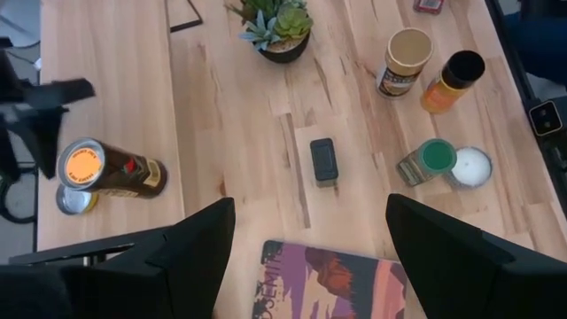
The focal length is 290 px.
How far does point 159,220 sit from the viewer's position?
0.336 m

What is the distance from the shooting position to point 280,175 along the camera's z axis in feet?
1.569

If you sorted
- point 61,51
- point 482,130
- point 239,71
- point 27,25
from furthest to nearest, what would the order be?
point 27,25 → point 239,71 → point 482,130 → point 61,51

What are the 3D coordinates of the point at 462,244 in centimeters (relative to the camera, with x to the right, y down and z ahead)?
(4.2, 1.9, 6.8)

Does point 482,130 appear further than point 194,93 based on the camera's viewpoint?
No

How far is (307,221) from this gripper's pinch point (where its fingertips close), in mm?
356

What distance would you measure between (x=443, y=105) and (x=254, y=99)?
30.6 centimetres

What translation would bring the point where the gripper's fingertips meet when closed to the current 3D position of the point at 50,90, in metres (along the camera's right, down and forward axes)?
(-0.225, -0.084, 0.149)

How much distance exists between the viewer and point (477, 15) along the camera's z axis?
490 mm

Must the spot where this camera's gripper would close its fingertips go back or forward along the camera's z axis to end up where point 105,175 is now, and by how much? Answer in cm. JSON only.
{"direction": "forward", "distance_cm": 14.1}

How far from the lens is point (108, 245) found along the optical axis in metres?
0.307

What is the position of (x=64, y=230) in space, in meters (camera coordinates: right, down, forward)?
(-0.274, 0.085, 0.351)

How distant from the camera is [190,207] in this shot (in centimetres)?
48.7

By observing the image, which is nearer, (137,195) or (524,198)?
(137,195)

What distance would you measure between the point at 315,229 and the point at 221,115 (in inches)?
10.13

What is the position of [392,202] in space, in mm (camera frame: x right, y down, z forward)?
(39, 14, 103)

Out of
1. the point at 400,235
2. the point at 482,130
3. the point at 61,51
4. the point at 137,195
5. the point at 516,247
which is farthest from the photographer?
the point at 482,130

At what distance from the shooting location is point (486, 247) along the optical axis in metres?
0.066

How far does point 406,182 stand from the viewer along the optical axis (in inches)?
17.35

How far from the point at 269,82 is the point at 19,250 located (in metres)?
1.565

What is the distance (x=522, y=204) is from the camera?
42.0cm

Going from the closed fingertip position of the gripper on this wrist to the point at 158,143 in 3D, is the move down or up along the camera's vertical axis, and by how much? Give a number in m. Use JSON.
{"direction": "up", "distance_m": 0.043}

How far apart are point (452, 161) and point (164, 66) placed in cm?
38.5

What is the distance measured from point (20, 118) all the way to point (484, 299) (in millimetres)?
372

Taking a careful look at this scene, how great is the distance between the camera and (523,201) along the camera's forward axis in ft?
1.381

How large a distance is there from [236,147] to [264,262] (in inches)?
7.72

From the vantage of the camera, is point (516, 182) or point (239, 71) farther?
point (239, 71)
